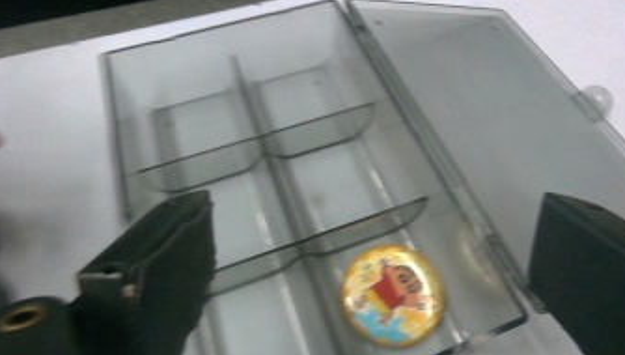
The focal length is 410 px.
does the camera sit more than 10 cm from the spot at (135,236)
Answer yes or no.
No

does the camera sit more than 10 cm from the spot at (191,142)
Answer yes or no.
Yes

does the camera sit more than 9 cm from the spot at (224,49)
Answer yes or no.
Yes

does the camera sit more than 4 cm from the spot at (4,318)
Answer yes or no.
Yes

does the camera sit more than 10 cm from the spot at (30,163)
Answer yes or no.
Yes

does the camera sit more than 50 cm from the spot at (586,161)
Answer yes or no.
No

